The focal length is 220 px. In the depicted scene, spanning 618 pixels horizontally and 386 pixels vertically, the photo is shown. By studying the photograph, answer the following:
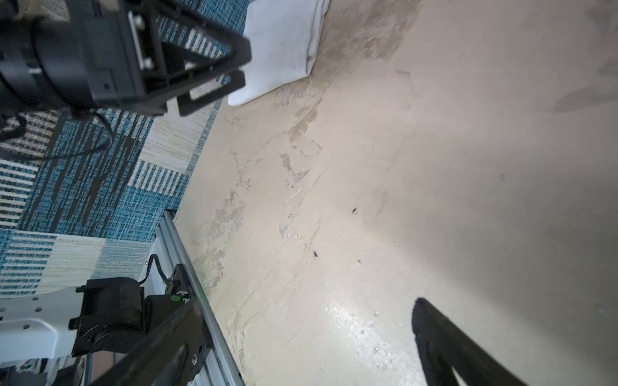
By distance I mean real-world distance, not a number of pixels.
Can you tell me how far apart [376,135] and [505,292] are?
0.157 meters

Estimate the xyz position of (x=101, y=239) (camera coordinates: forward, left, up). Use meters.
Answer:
(0.541, 0.509, -0.112)

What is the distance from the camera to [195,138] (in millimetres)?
597

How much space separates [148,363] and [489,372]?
97mm

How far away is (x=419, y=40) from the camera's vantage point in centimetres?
22.6

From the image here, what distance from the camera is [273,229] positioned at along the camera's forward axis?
30.1 cm

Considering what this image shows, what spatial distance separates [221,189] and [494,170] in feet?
1.330

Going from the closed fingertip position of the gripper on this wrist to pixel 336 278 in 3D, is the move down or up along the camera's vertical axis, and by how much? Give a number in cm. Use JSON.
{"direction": "down", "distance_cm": 3.3}

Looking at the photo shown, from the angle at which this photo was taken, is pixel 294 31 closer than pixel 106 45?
No

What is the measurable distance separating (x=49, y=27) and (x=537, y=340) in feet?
1.189

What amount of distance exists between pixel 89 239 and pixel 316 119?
24.43 inches

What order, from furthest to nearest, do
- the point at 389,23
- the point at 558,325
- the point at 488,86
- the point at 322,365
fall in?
the point at 389,23
the point at 322,365
the point at 488,86
the point at 558,325

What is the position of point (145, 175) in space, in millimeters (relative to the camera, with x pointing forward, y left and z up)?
(554, 409, 38)

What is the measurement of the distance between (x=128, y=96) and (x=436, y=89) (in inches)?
9.65

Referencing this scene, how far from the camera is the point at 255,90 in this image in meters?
0.421

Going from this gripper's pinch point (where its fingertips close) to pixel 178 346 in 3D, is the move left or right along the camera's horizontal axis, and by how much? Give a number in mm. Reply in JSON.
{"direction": "left", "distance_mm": 46}

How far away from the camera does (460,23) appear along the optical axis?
203 millimetres

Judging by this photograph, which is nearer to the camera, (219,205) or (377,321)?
(377,321)

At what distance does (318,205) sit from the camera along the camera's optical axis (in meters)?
0.260

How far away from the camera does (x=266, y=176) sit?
1.119 feet

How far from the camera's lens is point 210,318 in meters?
0.349

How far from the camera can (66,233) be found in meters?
0.497

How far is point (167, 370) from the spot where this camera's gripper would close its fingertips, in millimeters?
53

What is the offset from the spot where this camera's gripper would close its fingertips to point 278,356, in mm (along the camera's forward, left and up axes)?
(149, 29, -124)

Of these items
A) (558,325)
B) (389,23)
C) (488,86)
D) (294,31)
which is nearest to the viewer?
(558,325)

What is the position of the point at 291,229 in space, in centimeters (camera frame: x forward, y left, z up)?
(27.8, 1.7, -4.6)

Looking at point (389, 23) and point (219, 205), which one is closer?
point (389, 23)
